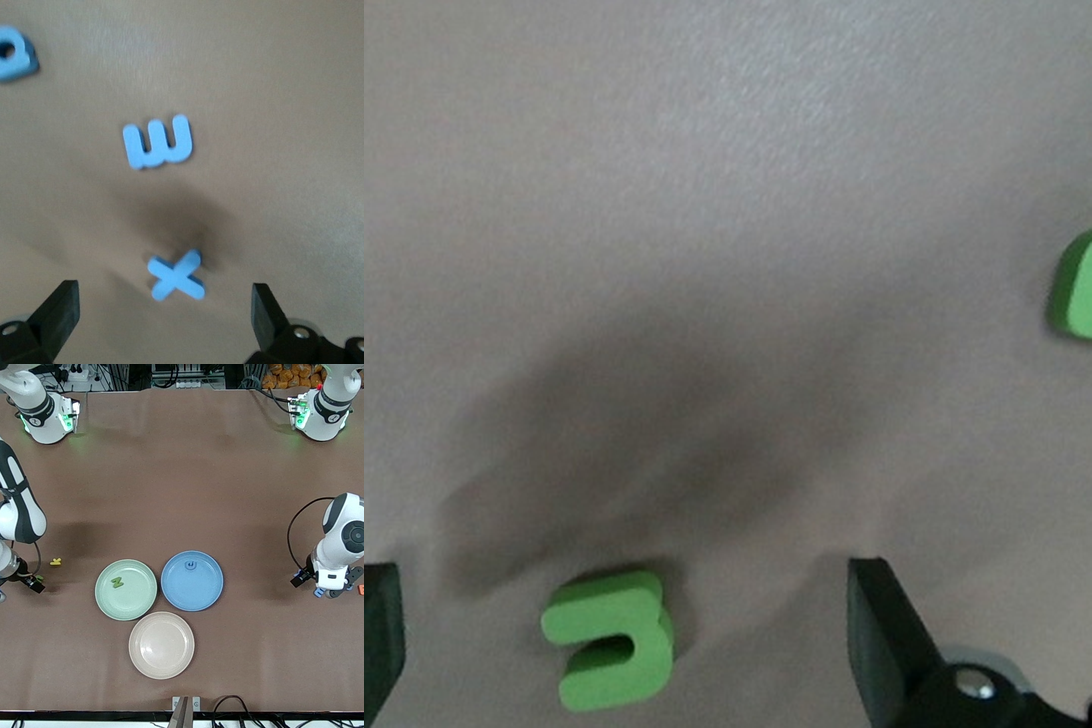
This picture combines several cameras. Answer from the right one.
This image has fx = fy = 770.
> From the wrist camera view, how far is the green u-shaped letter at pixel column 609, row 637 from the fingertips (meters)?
0.013 meters
